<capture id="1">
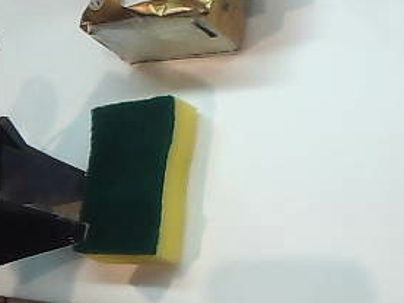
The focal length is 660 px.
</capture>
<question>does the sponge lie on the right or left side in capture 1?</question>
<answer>Left.</answer>
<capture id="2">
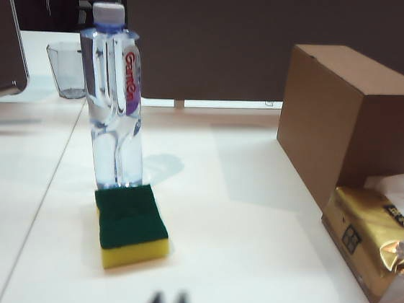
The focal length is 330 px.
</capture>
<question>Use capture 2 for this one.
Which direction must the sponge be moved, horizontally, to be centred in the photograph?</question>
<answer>Right.</answer>
